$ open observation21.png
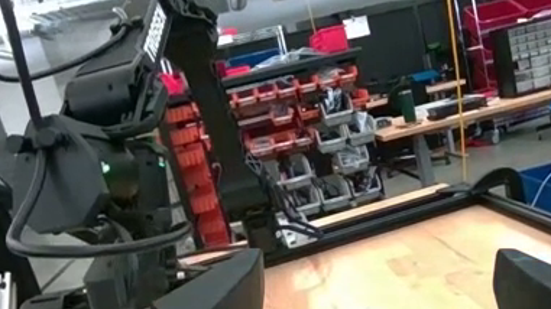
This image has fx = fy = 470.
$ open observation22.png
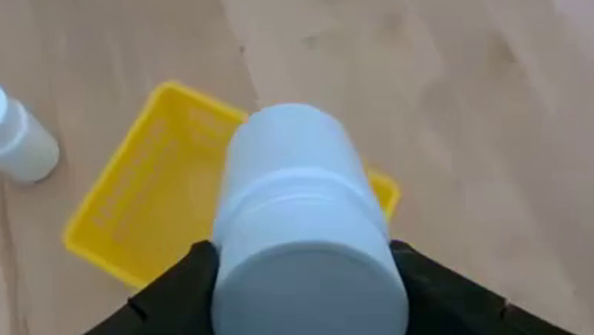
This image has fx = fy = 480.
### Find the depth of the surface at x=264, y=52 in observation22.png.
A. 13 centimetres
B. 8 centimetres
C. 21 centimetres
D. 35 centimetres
D

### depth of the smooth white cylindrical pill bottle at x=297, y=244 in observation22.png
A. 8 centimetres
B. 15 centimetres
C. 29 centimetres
A

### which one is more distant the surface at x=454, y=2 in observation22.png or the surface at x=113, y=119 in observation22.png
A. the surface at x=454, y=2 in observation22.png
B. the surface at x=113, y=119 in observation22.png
A

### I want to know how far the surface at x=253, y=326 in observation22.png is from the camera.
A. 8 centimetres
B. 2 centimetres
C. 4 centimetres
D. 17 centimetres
A

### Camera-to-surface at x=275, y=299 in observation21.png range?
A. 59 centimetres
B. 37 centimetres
A

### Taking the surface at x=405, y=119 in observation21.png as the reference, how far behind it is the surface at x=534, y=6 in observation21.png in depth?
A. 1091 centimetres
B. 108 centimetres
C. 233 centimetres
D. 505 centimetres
B

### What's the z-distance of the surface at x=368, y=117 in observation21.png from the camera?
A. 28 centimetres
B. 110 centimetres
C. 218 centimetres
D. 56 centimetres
C

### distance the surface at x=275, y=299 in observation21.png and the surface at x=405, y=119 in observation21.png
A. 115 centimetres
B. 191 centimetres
B

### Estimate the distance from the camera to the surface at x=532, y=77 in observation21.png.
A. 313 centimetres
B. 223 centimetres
B

